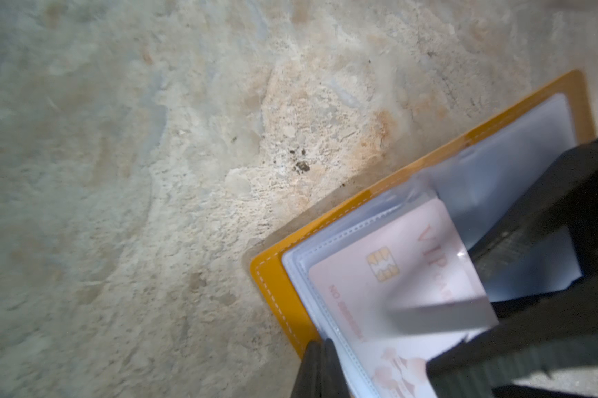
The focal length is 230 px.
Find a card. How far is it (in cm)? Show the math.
Location: (405, 271)
Edges: (354, 354), (480, 282)
Size in the image = sqrt((480 - 354)^2 + (354 - 282)^2) = 145 px
Actual size: about 5.3 cm
Depth = focal length * actual size / size in the image = 230 * 5.3 / 145 = 8.4 cm
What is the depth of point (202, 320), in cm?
9.1
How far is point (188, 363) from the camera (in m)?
0.089
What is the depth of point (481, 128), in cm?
12.1
